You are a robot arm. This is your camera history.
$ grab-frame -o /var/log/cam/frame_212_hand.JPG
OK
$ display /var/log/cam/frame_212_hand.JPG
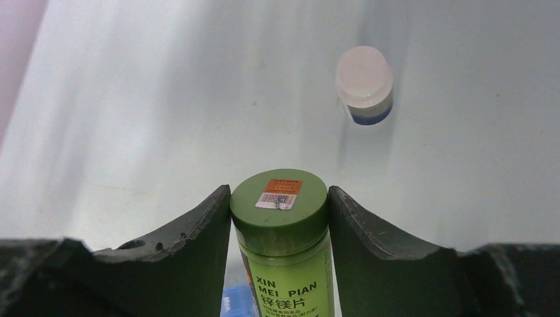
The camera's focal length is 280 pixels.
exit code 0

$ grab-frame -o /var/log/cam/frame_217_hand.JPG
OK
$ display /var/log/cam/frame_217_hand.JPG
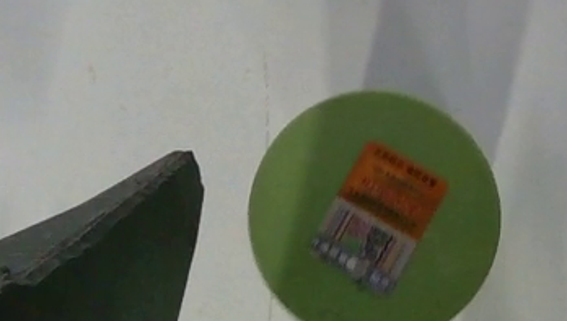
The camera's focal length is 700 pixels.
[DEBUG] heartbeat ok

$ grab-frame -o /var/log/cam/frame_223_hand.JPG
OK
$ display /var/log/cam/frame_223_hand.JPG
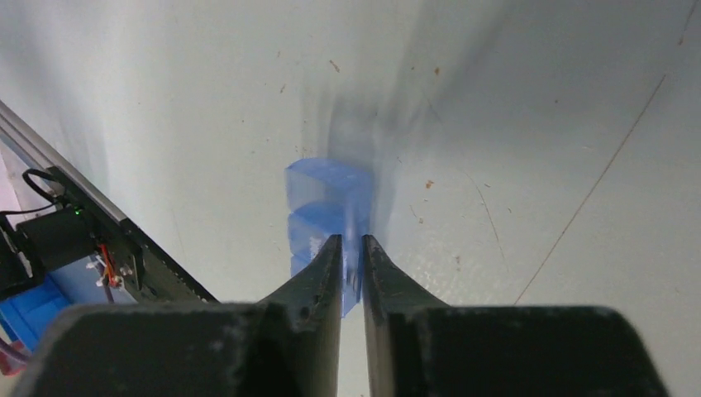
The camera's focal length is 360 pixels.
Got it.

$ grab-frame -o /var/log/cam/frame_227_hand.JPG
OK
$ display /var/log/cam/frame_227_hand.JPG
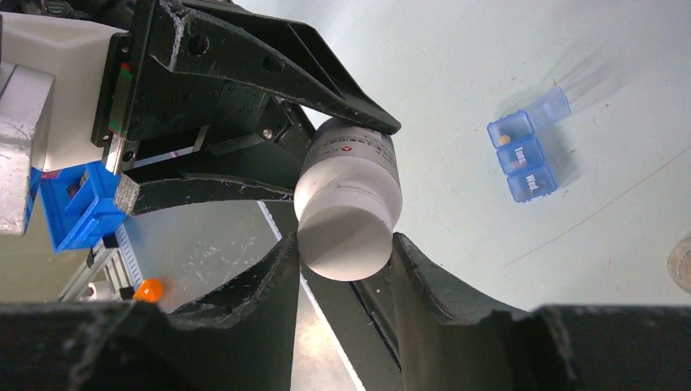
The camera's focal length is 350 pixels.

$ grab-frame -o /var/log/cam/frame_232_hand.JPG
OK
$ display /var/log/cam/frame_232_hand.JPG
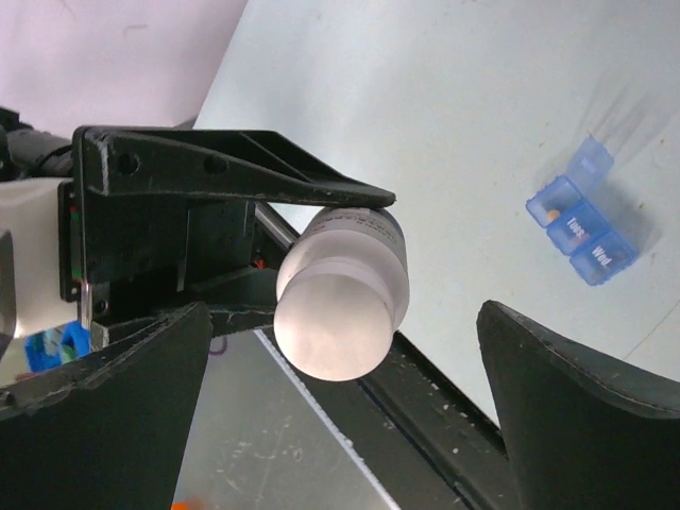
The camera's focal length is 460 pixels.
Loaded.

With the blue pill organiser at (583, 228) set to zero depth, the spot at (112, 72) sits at 338 millimetres.
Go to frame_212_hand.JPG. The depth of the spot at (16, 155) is 518 millimetres.
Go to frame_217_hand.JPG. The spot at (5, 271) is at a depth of 93 millimetres.
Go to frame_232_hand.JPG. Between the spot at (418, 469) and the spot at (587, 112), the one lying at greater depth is the spot at (418, 469).
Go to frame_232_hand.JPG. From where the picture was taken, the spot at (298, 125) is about 590 millimetres away.
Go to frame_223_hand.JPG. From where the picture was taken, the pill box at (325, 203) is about 163 millimetres away.
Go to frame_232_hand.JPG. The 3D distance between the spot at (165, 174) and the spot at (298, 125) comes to 440 millimetres.
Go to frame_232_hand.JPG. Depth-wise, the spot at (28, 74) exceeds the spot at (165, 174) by 449 millimetres.
